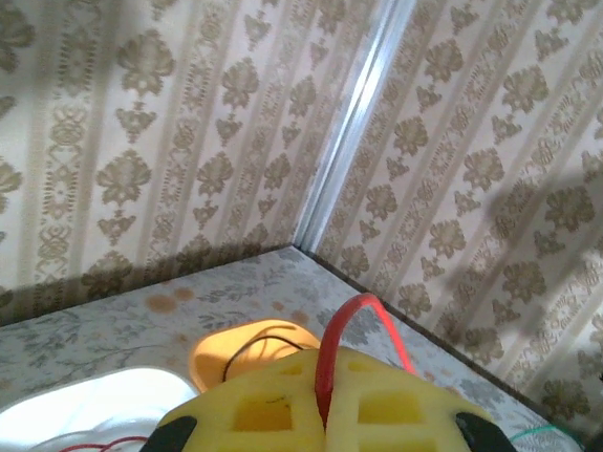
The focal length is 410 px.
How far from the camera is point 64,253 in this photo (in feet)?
1.551

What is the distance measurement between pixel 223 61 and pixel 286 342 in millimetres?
357

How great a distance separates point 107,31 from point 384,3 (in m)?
0.488

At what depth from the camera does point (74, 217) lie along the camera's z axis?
0.462m

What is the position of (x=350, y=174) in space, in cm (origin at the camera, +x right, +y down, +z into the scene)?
(9.9, -10.3, 81.2)

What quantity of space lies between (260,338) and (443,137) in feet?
1.511

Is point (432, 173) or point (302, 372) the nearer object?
point (302, 372)

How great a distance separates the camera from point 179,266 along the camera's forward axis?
63.7 cm

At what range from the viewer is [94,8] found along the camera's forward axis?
37.2 cm

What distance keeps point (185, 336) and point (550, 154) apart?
1.920ft

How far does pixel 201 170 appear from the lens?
0.573m

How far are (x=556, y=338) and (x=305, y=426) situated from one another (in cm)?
71.2

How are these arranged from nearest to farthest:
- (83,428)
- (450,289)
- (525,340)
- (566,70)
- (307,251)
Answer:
1. (83,428)
2. (566,70)
3. (525,340)
4. (450,289)
5. (307,251)

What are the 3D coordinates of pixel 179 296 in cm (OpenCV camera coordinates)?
(-17.0, 9.8, 58.1)

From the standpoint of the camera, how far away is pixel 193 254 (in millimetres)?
648

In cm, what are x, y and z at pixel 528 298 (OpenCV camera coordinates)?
(36.8, 11.8, 64.7)

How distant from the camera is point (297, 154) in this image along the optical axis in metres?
0.728

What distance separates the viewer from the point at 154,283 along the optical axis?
61.2cm

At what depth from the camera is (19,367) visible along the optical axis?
1.327 ft

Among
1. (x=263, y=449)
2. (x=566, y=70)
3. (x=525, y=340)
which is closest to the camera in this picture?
(x=263, y=449)

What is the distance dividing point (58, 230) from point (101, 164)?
0.086m

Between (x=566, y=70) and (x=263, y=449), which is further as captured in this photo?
(x=566, y=70)

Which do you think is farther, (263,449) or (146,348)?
(146,348)
